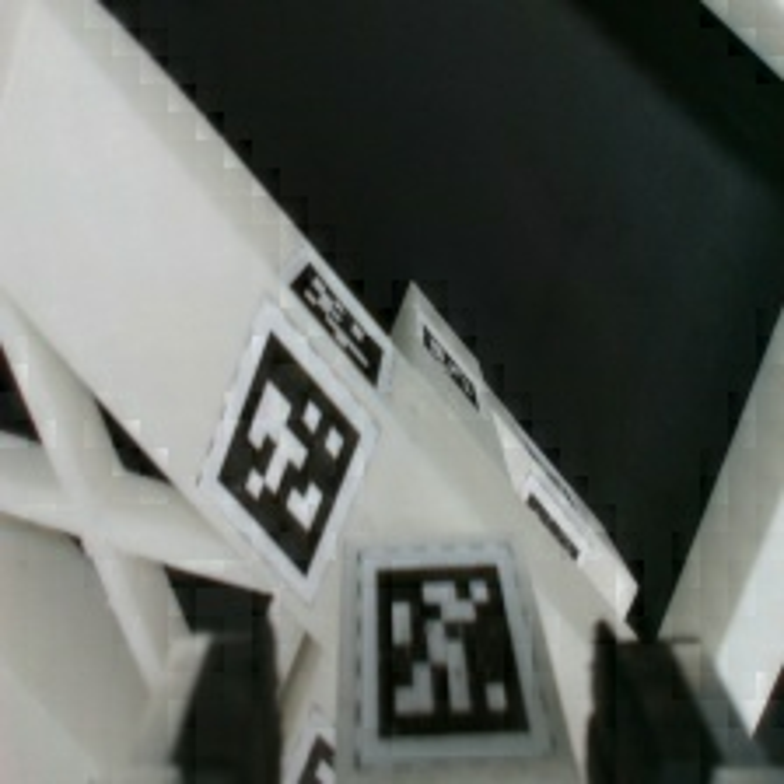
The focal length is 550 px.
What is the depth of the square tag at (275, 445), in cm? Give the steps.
Actual span ≈ 2.6 cm
Edge pixels: (220, 425), (358, 477)
Span in the image = √((358 − 220)² + (477 − 425)²) = 147 px
Distance = focal length × actual span ÷ span in the image = 550 × 2.6 ÷ 147 = 9.7 cm
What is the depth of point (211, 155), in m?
0.110
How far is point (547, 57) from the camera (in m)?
0.183
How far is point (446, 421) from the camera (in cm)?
11.9
